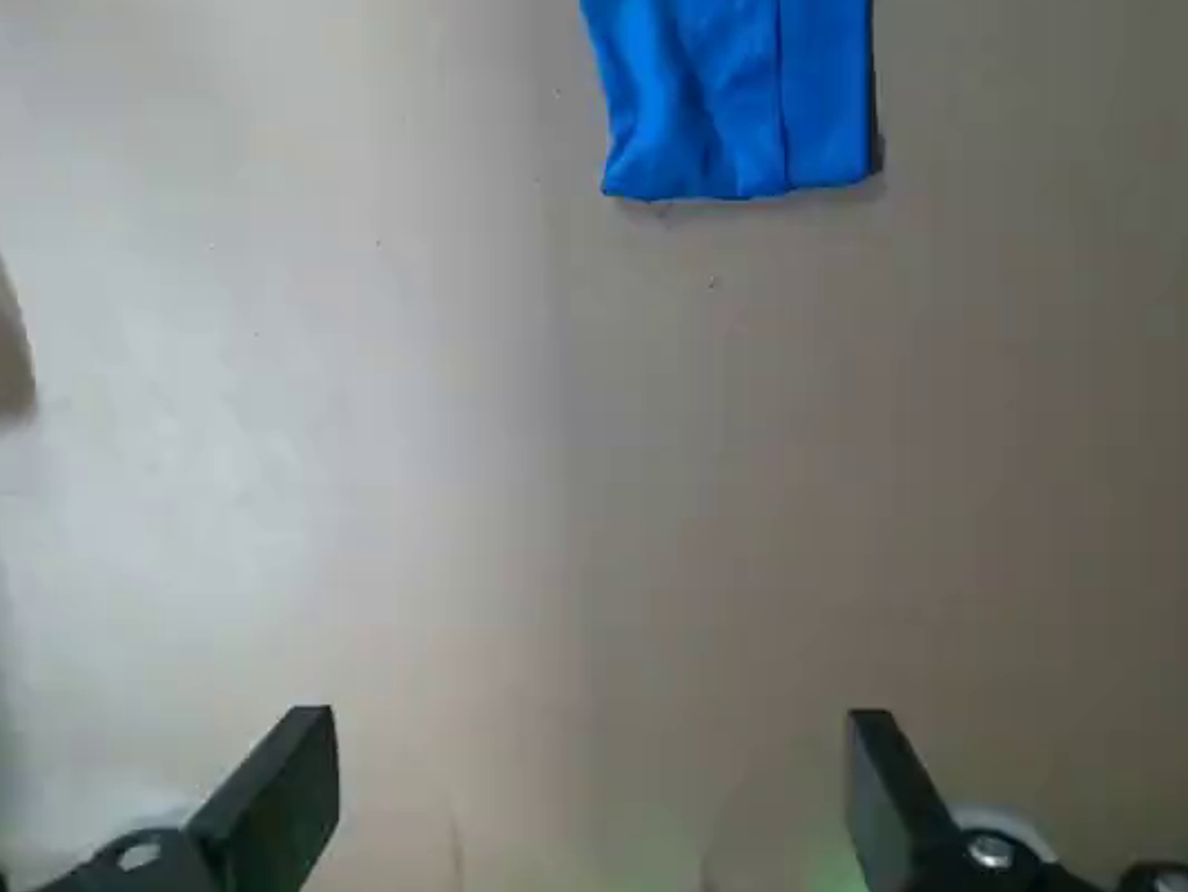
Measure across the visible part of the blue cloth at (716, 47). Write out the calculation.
Real size ≈ 16.7 cm
Endpoints: (598, 61), (870, 29)
Size in the image = √((870 - 598)² + (61 - 29)²) = 274 px
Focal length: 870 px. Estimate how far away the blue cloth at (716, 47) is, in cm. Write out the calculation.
Distance = focal length · real size / size in the image = 870 · 16.7 / 274 = 53.0 cm
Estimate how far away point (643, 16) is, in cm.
51.9
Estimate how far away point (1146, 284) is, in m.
0.55
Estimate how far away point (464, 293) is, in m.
0.58
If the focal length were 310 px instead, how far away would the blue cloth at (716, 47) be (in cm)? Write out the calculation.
Distance = focal length · real size / size in the image = 310 · 16.7 / 274 = 18.9 cm
